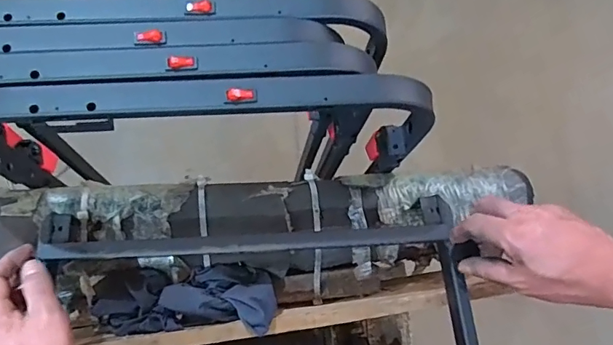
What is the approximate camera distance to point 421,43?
6.657 feet

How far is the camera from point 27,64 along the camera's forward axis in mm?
419

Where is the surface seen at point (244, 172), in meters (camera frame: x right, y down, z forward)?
(-0.219, 0.005, 1.600)

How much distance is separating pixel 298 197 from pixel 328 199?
0.129 feet

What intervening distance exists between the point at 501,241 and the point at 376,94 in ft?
0.598

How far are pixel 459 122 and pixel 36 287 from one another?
6.119 feet

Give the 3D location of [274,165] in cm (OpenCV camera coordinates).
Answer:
(-11.8, -1.9, 162.2)

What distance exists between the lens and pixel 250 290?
0.552 m

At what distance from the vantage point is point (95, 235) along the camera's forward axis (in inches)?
21.83

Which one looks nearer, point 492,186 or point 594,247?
point 594,247

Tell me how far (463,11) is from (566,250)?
5.422ft

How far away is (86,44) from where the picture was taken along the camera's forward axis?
1.427ft

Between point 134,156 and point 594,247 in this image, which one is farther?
point 134,156

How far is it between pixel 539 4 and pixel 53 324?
2042mm

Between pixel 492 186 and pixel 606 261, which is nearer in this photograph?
pixel 606 261

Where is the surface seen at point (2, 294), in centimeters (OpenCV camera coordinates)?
(-30.0, 12.0, 42.5)

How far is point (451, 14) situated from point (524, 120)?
50.1cm

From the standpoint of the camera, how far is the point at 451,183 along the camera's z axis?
24.84 inches

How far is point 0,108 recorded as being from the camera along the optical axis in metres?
0.405

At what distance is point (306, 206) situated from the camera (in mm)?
599

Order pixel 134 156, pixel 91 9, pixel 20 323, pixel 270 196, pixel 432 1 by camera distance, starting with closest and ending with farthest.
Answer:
pixel 20 323 < pixel 91 9 < pixel 270 196 < pixel 134 156 < pixel 432 1

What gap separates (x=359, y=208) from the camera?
592 mm

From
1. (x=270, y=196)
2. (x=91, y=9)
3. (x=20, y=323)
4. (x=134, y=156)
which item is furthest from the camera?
(x=134, y=156)
